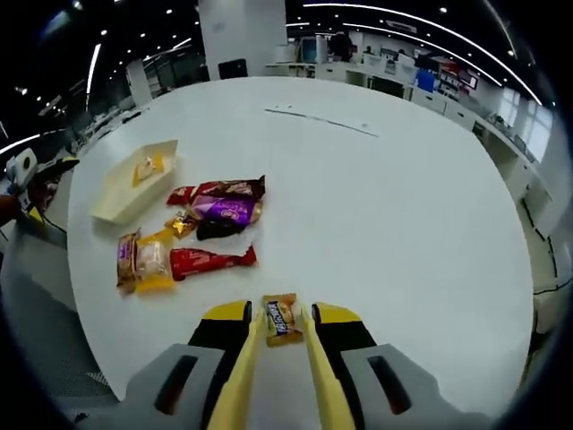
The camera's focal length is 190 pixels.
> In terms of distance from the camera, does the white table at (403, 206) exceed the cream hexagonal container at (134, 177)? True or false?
false
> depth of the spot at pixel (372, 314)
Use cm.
~13.1 cm
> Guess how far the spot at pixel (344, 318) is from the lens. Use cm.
~8.1 cm
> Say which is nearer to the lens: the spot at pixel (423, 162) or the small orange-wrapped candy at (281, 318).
the small orange-wrapped candy at (281, 318)
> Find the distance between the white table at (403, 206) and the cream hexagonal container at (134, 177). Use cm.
~43.9 cm
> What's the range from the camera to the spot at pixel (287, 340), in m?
~0.124 m
